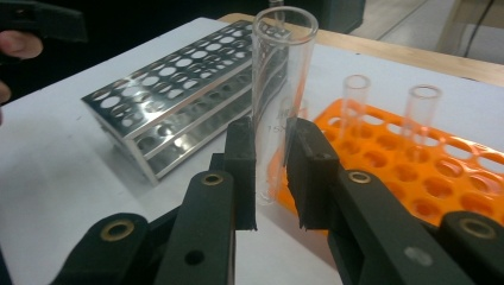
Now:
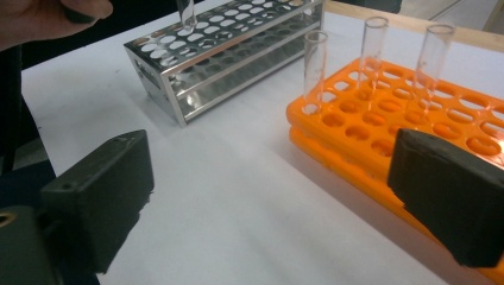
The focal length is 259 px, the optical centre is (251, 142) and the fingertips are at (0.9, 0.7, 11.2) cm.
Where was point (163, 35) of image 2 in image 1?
[125, 85]
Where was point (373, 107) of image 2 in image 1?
[359, 162]
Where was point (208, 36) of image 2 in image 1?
[176, 85]
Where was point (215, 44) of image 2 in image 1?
[183, 96]
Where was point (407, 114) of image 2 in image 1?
[395, 169]
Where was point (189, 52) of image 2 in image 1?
[155, 107]
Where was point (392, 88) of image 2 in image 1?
[377, 137]
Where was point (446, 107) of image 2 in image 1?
[433, 157]
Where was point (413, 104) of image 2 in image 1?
[400, 155]
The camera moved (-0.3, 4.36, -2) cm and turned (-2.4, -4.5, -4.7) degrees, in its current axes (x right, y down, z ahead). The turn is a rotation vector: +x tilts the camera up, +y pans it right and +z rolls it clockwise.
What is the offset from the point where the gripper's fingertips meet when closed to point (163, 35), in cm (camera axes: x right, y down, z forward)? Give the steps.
In image 1: (125, 85)
Lens distortion: small
Corrected for the turn = (125, 85) rotated by (2.4, 4.5, 4.7) degrees = (153, 67)
Disparity in y = 67 - 35 = 32 px
Pixels from centre = 67 - 142 = -75 px
Depth = (focal length * move down - pixels from centre * move ahead) / disparity = (259 * 4.36 - (-75) * (-2)) / 32 = (1129.24 - 150) / 32 = 979.24 / 32 = 30.6 cm
Right of the camera ~ -10.5 cm
Down from the camera ~ -12.8 cm
Offset = (right, down, depth) - fingertips = (-10.5, -12.8, 30.6) - (0.9, 0.7, 11.2) = (-11.4, -13.5, 19.4) cm
Between the fingers? no
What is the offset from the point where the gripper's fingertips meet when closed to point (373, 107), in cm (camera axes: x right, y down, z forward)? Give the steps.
In image 1: (359, 162)
Lens distortion: small
Corrected for the turn = (359, 162) rotated by (2.4, 4.5, 4.7) degrees = (382, 162)
Disparity in y = 162 - 107 = 55 px
Pixels from centre = 162 - 142 = 20 px
Depth = (focal length * move down - pixels from centre * move ahead) / disparity = (259 * 4.36 - 20 * (-2)) / 55 = (1129.24 - (-40)) / 55 = 1169.24 / 55 = 21.3 cm
Right of the camera = (x - centre x) * depth / focal length = (373 - 251) * 21.3 / 259 = 10.0 cm
Down from the camera = (y - centre y) * depth / focal length = (107 - 142) * 21.3 / 259 = -2.9 cm
Offset = (right, down, depth) - fingertips = (10.0, -2.9, 21.3) - (0.9, 0.7, 11.2) = (9.1, -3.6, 10.1) cm
Between the fingers? no
